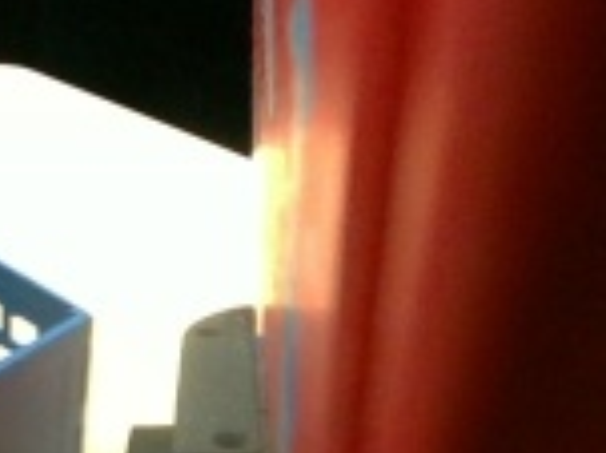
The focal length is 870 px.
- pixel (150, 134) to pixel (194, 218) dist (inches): 4.8
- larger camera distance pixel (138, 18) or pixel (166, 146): pixel (138, 18)
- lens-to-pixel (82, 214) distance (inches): 20.1
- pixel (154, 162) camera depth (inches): 23.2
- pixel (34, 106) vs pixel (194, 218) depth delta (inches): 3.8
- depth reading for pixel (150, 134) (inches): 24.7
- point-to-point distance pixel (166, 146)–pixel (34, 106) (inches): 4.1
